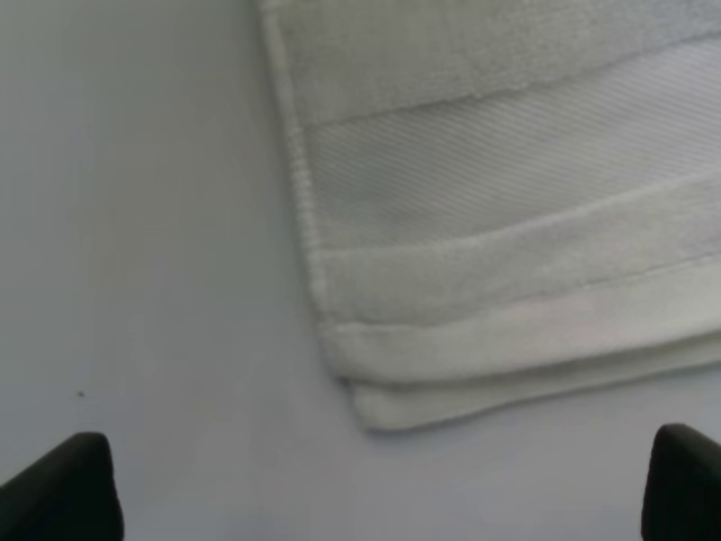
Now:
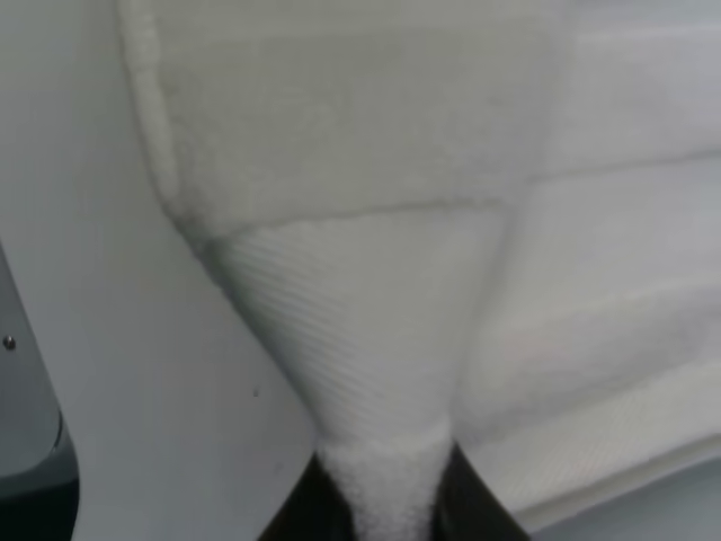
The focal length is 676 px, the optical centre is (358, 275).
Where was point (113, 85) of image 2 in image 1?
out of view
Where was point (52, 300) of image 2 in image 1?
out of view
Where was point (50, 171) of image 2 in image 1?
out of view
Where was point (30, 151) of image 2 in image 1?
out of view
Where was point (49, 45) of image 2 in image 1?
out of view
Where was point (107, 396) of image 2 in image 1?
out of view
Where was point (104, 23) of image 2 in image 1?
out of view
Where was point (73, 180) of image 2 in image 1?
out of view
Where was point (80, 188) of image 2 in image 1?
out of view
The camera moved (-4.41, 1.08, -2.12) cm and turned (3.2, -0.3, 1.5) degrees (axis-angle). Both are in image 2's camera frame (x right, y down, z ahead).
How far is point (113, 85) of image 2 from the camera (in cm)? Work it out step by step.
Match in image 1: out of view, so can't triangulate
Estimated depth ≈ 19.8 cm
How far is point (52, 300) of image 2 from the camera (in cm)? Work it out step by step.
Match in image 1: out of view, so can't triangulate
Estimated depth ≈ 21.4 cm
